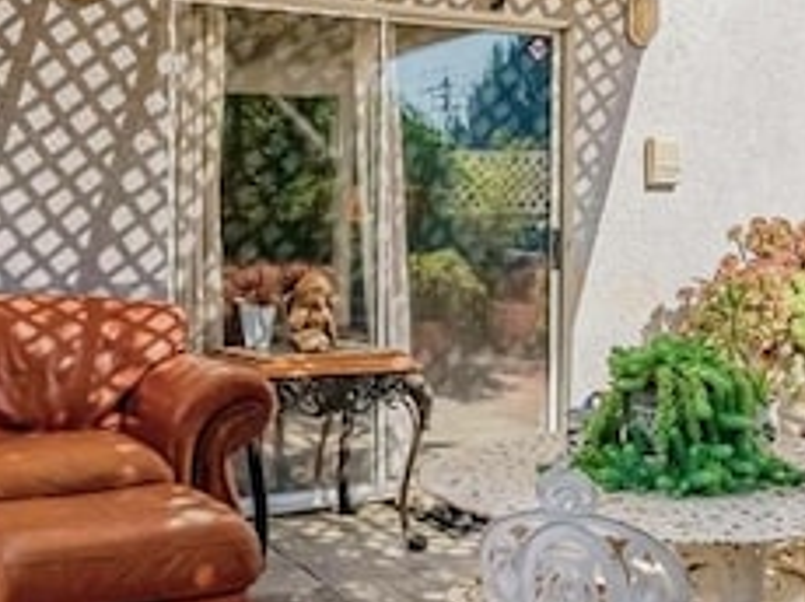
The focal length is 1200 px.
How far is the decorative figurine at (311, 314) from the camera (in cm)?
540.2
